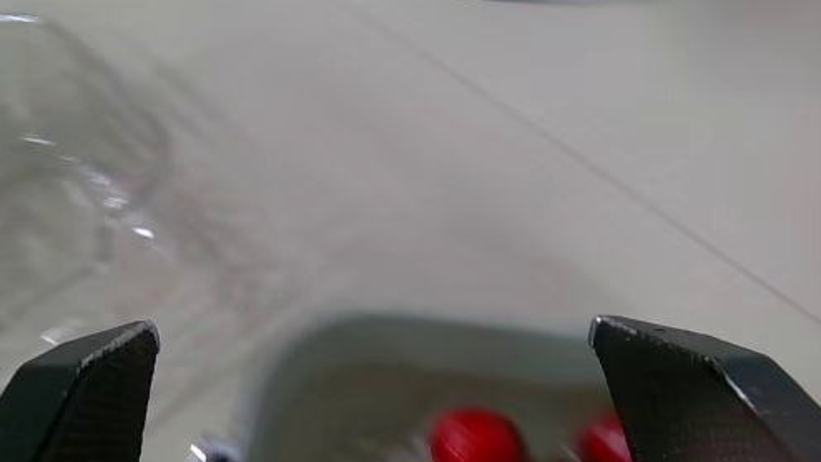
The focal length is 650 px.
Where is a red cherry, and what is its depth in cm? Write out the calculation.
Location: (474, 444)
Edge pixels: (431, 452), (524, 452)
Span in the image = 524 - 431 = 93 px
Actual span ~ 3.0 cm
Depth = focal length * actual span / span in the image = 650 * 3.0 / 93 = 21.0 cm
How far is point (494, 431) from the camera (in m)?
0.21
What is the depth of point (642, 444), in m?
0.09
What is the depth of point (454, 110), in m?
0.36
